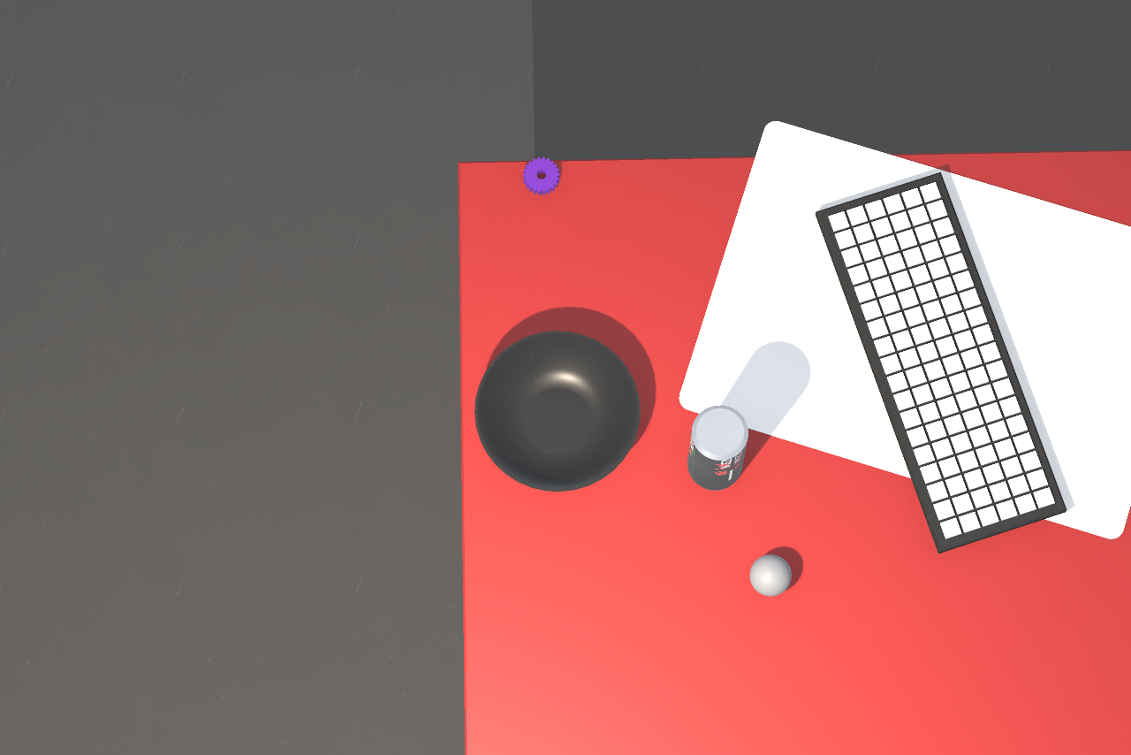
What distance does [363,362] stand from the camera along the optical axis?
4259 millimetres

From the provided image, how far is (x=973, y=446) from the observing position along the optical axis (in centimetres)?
359.9

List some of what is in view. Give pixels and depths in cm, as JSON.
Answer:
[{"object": "keyboard", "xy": [940, 362], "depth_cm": 361.7}, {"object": "bowl", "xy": [557, 411], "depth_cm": 361.9}]

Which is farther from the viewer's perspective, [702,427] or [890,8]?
[890,8]

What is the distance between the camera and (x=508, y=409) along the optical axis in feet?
11.858

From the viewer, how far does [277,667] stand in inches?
164.17

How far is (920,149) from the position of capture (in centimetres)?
432.2

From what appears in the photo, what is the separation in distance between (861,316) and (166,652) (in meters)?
0.983

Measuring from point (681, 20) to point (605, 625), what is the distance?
103.1 centimetres

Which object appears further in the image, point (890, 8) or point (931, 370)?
point (890, 8)

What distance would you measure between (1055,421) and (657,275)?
1.350 feet

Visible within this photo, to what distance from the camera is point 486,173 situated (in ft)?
12.089

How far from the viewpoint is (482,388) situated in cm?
358.2

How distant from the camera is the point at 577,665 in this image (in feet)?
11.682

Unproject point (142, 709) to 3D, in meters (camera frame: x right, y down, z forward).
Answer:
(-0.470, 0.369, 4.158)

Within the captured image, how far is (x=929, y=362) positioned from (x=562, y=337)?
0.357m

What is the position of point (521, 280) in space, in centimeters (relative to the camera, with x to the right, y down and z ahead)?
(-4.3, -9.5, 365.7)
